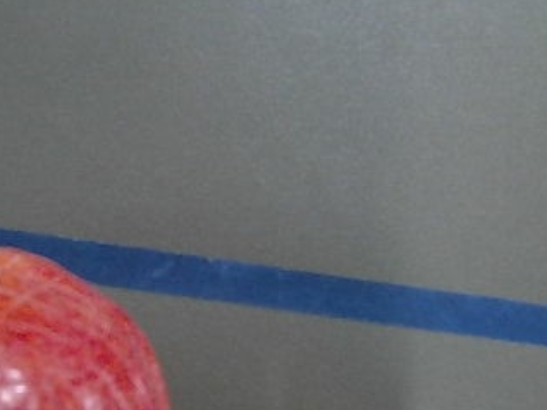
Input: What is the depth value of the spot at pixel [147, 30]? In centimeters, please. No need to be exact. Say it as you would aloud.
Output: nineteen centimetres
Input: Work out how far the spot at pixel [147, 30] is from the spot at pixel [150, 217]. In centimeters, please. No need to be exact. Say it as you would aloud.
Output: four centimetres
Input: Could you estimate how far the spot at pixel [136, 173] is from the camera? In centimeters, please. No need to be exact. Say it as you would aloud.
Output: eighteen centimetres
